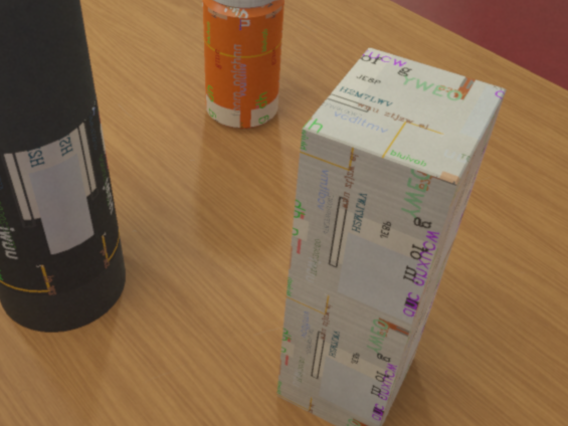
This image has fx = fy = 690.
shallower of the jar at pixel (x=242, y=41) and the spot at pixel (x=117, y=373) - the spot at pixel (x=117, y=373)
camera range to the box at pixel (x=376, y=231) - 29.4 centimeters
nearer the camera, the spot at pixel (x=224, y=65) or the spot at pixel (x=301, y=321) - the spot at pixel (x=301, y=321)
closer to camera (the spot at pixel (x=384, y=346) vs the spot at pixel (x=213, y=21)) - the spot at pixel (x=384, y=346)
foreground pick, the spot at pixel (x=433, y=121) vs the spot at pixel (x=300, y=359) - the spot at pixel (x=433, y=121)
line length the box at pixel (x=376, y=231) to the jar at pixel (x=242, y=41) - 29.3 centimeters
